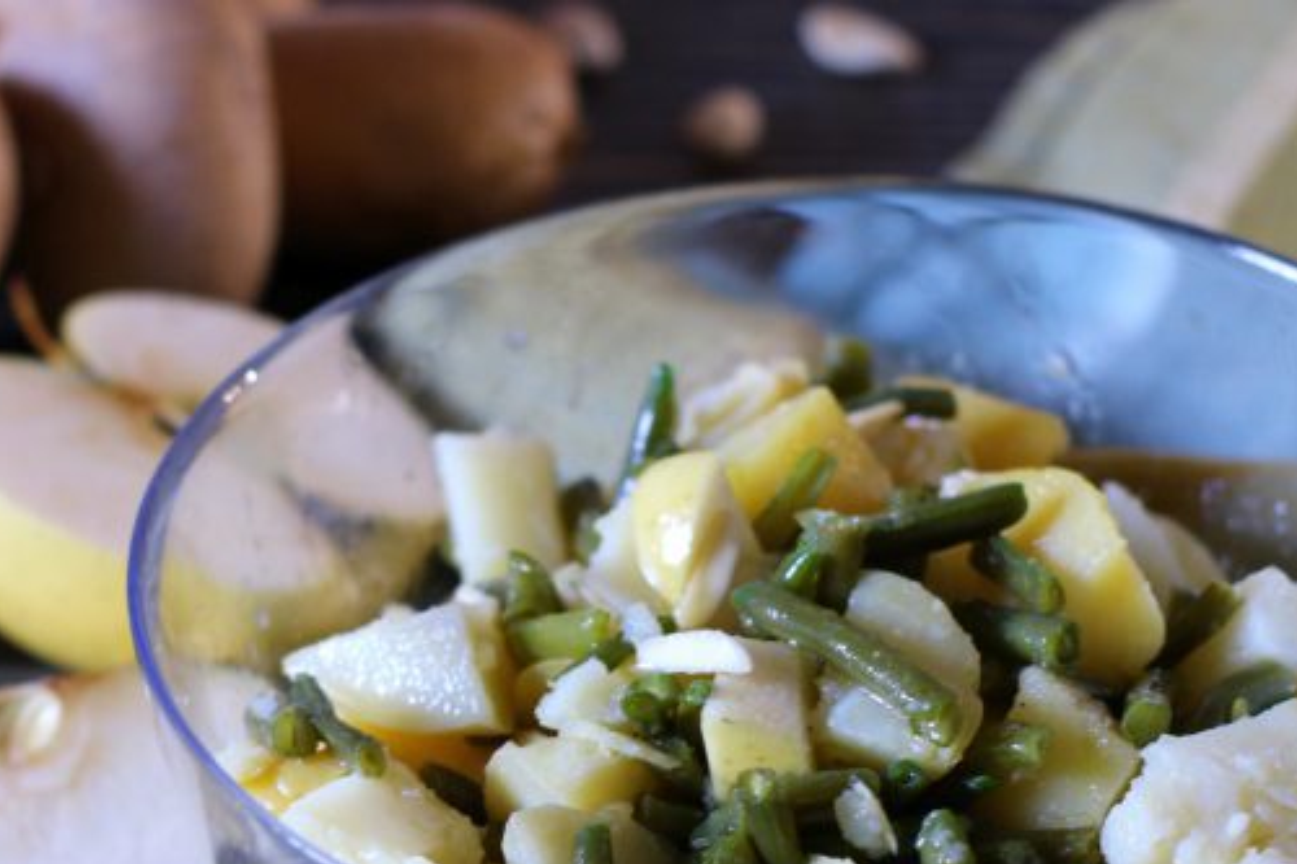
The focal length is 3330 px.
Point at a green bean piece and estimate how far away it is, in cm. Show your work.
Pixel: (849, 655)
Opposite edges: (737, 587), (955, 722)
Apparent size = sqrt((955 - 737)**2 + (722 - 587)**2) = 256 px
Real size ~ 3.5 cm
Depth = focal length * real size / apparent size = 3330 * 3.5 / 256 = 45.5 cm
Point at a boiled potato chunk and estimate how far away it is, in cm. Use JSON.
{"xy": [1243, 816], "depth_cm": 43.0}
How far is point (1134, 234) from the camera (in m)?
0.533
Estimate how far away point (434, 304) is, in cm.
54.4
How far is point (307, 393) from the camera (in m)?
0.533
